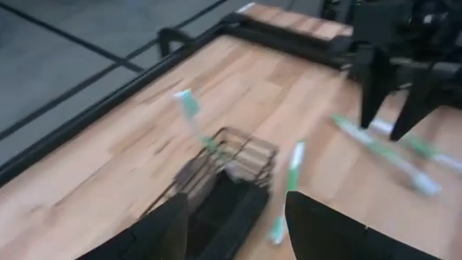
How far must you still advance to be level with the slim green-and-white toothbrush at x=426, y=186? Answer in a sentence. Only counting the approach direction, the slim green-and-white toothbrush at x=426, y=186 is forward of the fingertip plane by 258 mm.
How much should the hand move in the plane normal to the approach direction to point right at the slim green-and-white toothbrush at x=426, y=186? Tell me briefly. Move 281 mm right and 120 mm down.
